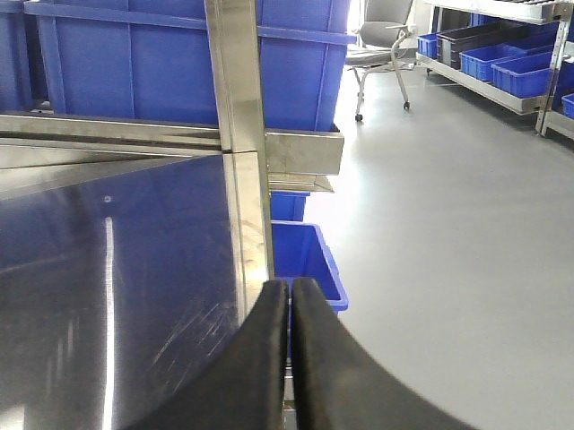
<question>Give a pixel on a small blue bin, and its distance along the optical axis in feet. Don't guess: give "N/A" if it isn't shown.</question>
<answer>column 305, row 260, 4 ft</answer>
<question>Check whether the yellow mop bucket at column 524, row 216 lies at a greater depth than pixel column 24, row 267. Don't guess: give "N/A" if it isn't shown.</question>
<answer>N/A</answer>
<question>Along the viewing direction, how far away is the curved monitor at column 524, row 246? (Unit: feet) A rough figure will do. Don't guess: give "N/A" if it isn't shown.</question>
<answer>N/A</answer>
